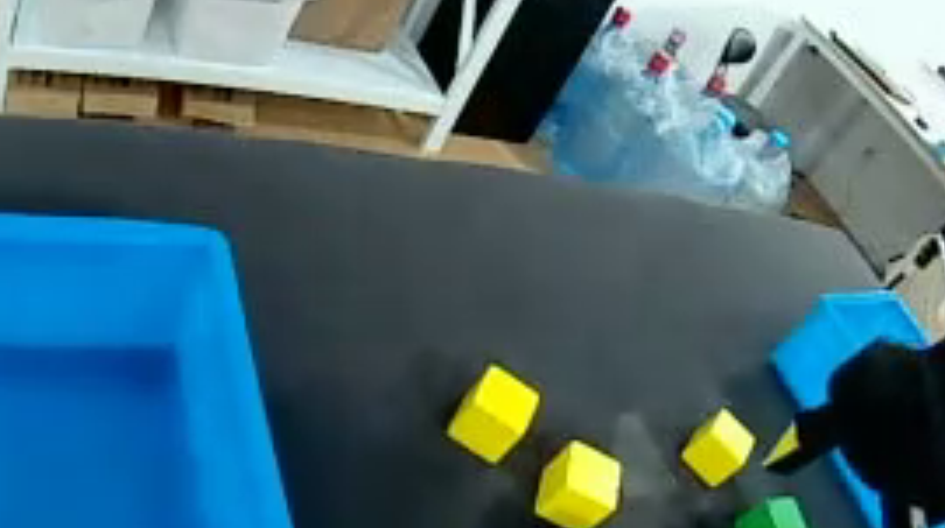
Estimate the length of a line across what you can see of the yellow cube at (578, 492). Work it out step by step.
True size: about 4.2 cm
Edges: (561, 526), (599, 451)
Size in the image = sqrt((599 - 561)^2 + (526 - 451)^2) = 84 px
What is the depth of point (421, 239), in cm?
46.1
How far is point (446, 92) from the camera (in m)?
1.825
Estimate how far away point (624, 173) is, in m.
1.874
